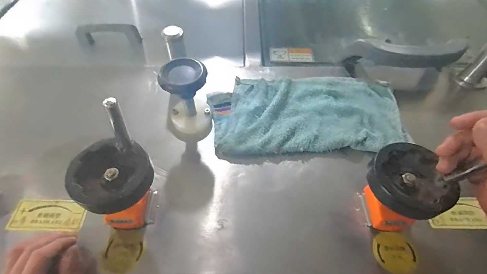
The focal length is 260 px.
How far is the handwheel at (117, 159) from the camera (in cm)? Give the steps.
Endpoints: (112, 97), (113, 228)
Physical span ≈ 16.7 cm
Apparent span = √((113 − 112)² + (228 − 97)²) = 131 px
Distance from the camera = focal length × physical span ÷ apparent span = 260 × 16.7 ÷ 131 = 33.1 cm
